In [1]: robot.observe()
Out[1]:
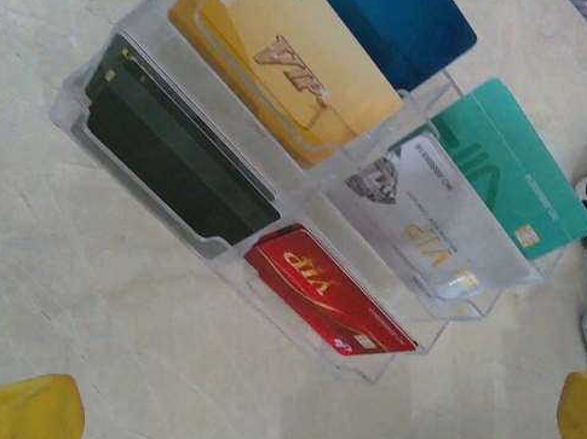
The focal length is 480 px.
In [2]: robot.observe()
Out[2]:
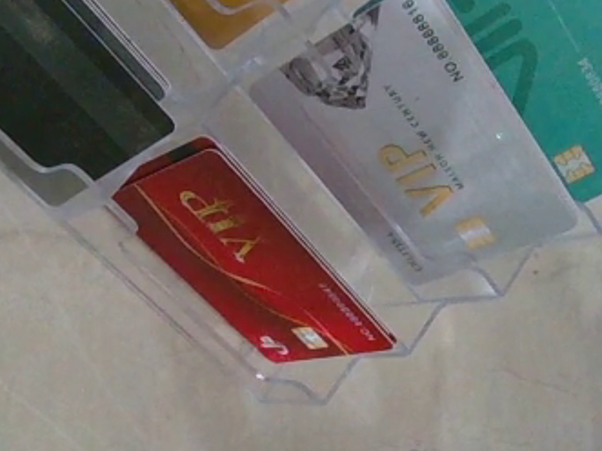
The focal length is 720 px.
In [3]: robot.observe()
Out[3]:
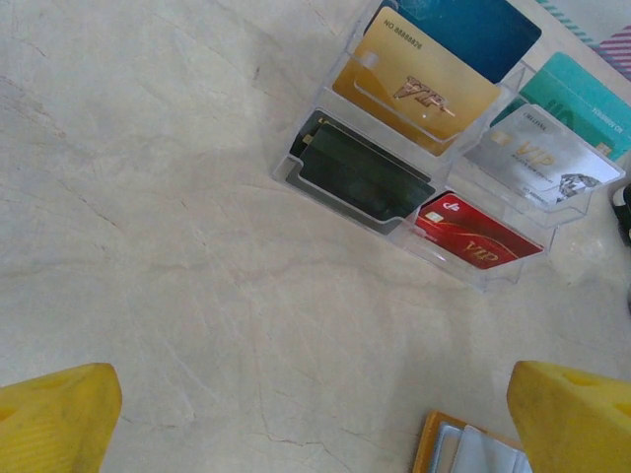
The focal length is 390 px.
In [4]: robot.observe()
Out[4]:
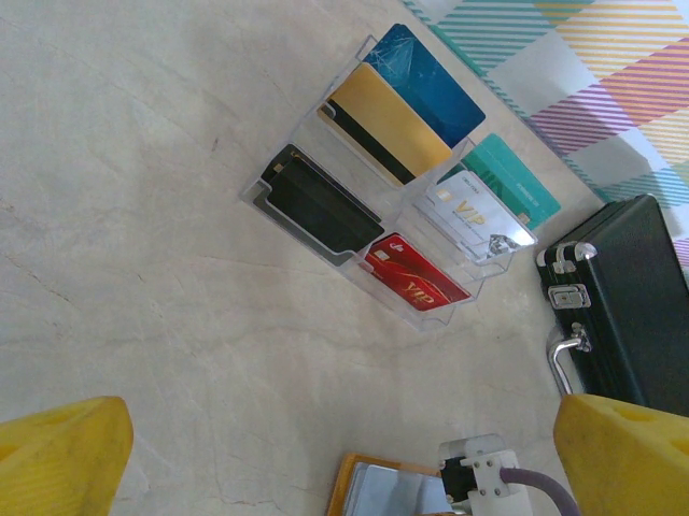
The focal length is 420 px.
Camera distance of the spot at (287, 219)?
31.4 cm

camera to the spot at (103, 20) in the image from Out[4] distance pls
27.8 cm

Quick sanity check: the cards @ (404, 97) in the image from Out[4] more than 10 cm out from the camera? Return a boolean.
True

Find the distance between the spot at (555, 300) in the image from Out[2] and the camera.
36.1 cm

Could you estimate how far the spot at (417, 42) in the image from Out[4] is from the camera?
26.4 cm

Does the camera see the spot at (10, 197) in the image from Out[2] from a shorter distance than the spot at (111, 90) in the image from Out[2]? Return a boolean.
False

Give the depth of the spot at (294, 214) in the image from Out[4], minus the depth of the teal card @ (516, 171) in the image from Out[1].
10.8 cm

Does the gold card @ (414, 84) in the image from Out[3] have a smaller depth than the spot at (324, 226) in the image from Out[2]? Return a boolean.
True

